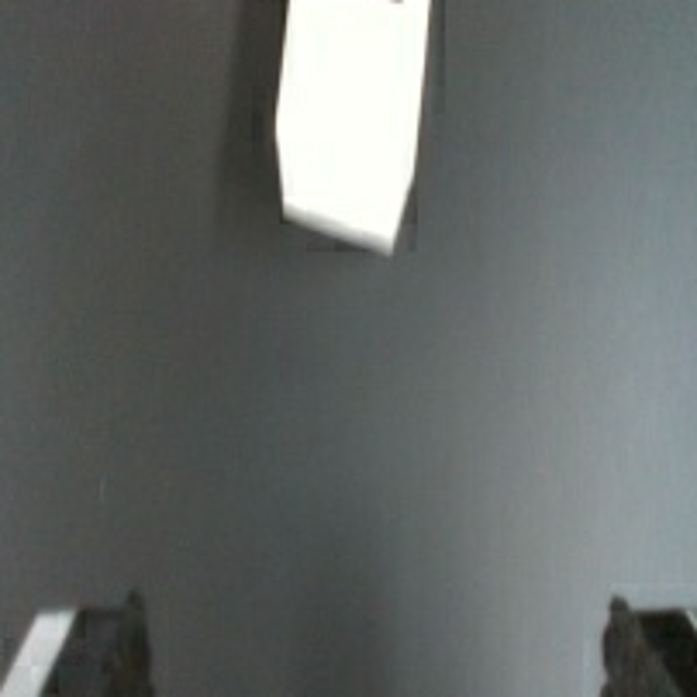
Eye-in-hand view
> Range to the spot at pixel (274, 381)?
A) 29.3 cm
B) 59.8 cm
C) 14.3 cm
C
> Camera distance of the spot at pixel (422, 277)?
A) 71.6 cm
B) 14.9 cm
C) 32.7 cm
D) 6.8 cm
B
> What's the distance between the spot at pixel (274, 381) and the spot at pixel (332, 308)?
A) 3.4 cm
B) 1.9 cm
B
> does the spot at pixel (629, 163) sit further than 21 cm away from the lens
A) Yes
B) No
B
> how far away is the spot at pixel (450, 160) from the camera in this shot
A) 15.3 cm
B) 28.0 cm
A
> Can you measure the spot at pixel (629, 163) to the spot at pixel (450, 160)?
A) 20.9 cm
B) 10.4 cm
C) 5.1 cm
C
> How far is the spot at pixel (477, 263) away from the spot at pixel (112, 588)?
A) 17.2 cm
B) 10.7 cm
B
